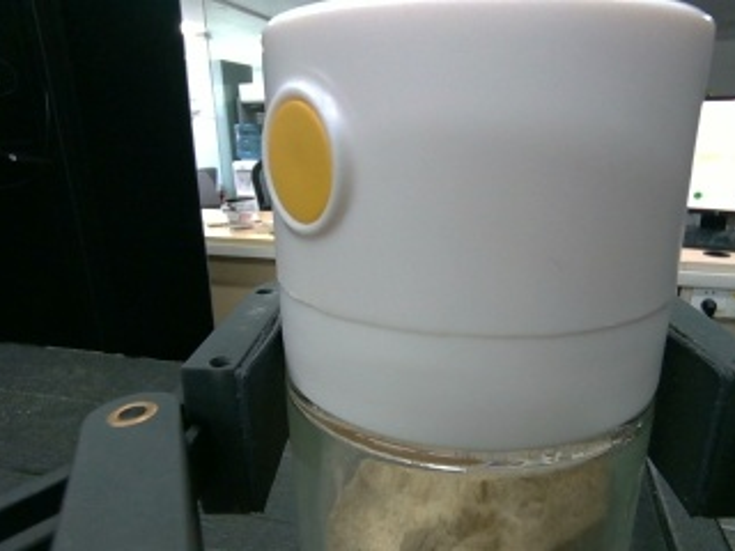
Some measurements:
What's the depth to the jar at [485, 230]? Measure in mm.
54 mm

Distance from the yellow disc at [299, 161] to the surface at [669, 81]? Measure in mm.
43 mm

